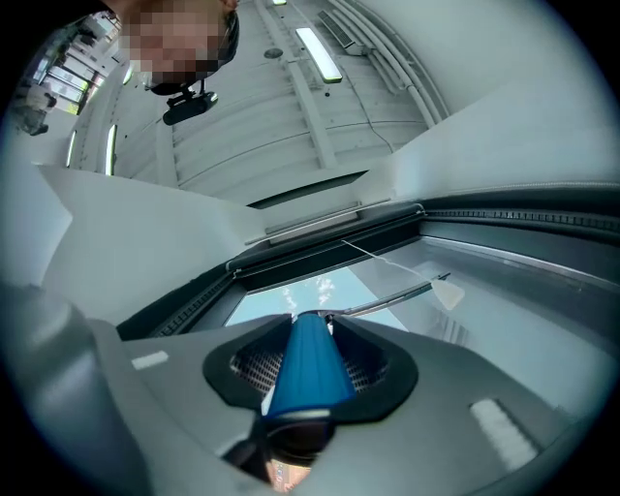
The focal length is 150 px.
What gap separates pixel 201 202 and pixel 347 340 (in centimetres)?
52.5

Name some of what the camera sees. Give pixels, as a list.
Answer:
- blue handle (307, 367)

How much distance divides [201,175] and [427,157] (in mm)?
1898

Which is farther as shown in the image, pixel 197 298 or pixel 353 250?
pixel 353 250

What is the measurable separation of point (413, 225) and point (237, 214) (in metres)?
0.742

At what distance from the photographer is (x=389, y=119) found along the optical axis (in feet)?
4.339

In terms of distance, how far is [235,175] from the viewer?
1.329 m

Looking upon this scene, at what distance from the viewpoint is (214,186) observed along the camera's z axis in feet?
4.349

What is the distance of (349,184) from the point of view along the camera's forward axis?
113.2cm

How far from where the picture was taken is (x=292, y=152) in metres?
1.334

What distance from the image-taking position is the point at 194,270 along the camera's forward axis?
11.94 inches

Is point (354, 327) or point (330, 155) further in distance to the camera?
point (330, 155)

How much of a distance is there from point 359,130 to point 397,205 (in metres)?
1.301

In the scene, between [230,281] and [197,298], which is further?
[230,281]

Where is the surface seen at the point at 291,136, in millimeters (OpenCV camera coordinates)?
(-220, -1115, 1303)

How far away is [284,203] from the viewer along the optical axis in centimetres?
111.3

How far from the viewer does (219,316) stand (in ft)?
0.930

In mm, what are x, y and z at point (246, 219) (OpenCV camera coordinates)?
(-361, -134, 755)
